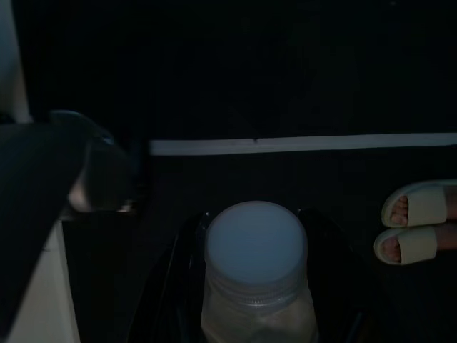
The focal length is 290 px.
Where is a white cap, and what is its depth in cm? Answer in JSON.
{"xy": [256, 251], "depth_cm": 8.1}
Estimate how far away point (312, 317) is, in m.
0.082
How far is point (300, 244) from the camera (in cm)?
8.4
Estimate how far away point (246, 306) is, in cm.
7.8
